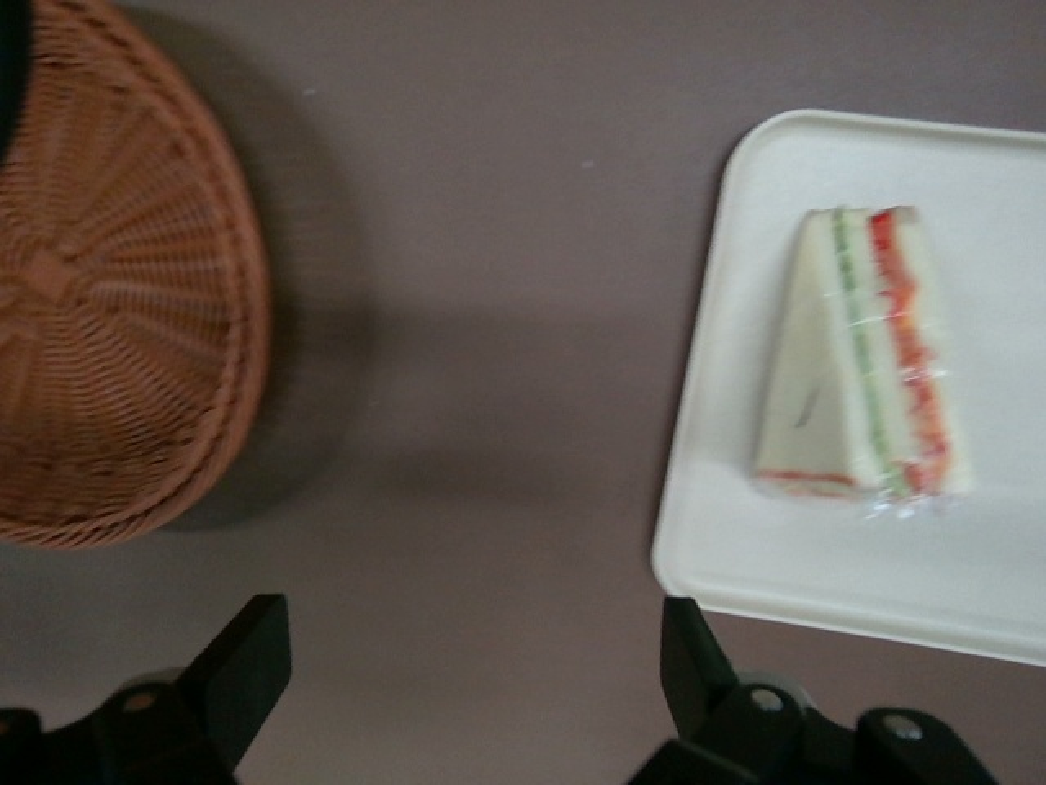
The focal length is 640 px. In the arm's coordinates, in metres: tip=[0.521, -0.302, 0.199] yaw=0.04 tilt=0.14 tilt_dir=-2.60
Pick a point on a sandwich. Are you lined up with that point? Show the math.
Sandwich: pixel (863, 363)
Spot straight below the gripper: (547, 413)
Offset right in the image ≈ 0.137 m
Offset up in the image ≈ 0.043 m
Image right, in the arm's axes = (cos(yaw), sin(yaw)) = (cos(0.04), sin(0.04)) = (0.999, 0.040)
Image up, in the arm's axes = (-sin(yaw), cos(yaw)) = (-0.040, 0.999)
Move = offset right * image right + offset up * image up = 0.137 * (0.999, 0.040) + 0.043 * (-0.040, 0.999) = (0.135, 0.048) m
Target = tip + move = (0.521, -0.302) + (0.135, 0.048) = (0.656, -0.254) m
Length of the move = sqrt(0.135^2 + 0.048^2) = 0.143 m
Lined up (within 0.02 m)? 0.143 >= 0.02, so no
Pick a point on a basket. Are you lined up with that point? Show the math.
Basket: pixel (116, 313)
Spot straight below the gripper: (547, 413)
Offset right in the image ≈ -0.241 m
Offset up in the image ≈ 0.058 m
Image right, in the arm's axes = (cos(yaw), sin(yaw)) = (cos(0.04), sin(0.04)) = (0.999, 0.040)
Image up, in the arm's axes = (-sin(yaw), cos(yaw)) = (-0.040, 0.999)
Move = offset right * image right + offset up * image up = -0.241 * (0.999, 0.040) + 0.058 * (-0.040, 0.999) = (-0.243, 0.048) m
Target = tip + move = (0.521, -0.302) + (-0.243, 0.048) = (0.278, -0.254) m
Length of the move = sqrt((-0.243)^2 + 0.048^2) = 0.248 m
Lined up (within 0.02 m)? 0.248 >= 0.02, so no
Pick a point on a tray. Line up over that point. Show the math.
Tray: pixel (785, 558)
Spot straight below the gripper: (547, 413)
Offset right in the image ≈ 0.135 m
Offset up in the image ≈ -0.081 m
Image right, in the arm's axes = (cos(yaw), sin(yaw)) = (cos(0.04), sin(0.04)) = (0.999, 0.040)
Image up, in the arm's axes = (-sin(yaw), cos(yaw)) = (-0.040, 0.999)
Move = offset right * image right + offset up * image up = 0.135 * (0.999, 0.040) + (-0.081) * (-0.040, 0.999) = (0.138, -0.076) m
Target = tip + move = (0.521, -0.302) + (0.138, -0.076) = (0.659, -0.378) m
Length of the move = sqrt(0.138^2 + (-0.076)^2) = 0.158 m
Already lined up (within 0.02 m)? 0.158 >= 0.02, so no
